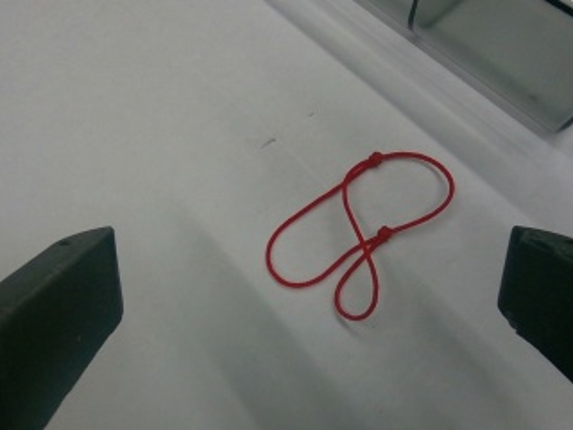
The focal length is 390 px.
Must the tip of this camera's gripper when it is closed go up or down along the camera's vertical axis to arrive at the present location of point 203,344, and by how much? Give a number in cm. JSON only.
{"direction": "down", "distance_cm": 3.5}

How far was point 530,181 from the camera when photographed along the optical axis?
13.0 centimetres

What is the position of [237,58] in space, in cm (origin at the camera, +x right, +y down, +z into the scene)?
(-2.0, -6.3, 15.6)

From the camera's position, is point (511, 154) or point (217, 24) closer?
point (511, 154)

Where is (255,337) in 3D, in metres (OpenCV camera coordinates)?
(-0.010, 0.038, 0.121)

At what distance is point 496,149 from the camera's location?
135 millimetres

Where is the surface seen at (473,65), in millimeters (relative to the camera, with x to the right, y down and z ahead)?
(63, -50, 132)

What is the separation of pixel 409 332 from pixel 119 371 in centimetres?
9.1

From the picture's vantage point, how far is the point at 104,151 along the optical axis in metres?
0.148

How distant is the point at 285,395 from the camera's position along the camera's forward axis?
0.115 m

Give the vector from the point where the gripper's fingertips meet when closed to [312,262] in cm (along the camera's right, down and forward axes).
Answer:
(0.3, 0.9, 1.5)

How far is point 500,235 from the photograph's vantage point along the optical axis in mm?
125

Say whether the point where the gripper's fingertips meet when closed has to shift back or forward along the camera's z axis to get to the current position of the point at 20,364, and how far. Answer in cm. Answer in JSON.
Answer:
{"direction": "back", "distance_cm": 5.6}

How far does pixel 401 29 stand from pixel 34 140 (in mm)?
153

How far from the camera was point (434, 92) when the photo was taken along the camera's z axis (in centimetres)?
14.4

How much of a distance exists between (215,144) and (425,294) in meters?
0.089

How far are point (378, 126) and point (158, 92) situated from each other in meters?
0.088

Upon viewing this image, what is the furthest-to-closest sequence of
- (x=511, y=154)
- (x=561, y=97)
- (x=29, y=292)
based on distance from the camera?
(x=511, y=154) → (x=561, y=97) → (x=29, y=292)

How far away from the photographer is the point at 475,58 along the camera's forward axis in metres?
0.128

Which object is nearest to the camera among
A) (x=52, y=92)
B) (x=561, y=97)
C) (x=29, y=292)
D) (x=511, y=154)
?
(x=29, y=292)

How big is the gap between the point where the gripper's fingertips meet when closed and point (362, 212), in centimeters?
2.9

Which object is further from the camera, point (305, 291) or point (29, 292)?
point (305, 291)

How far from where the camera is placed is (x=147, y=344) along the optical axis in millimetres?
123

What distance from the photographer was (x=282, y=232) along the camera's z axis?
0.132m

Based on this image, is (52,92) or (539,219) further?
(52,92)

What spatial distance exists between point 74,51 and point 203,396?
15.2 centimetres

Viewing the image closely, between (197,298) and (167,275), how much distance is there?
0.045ft
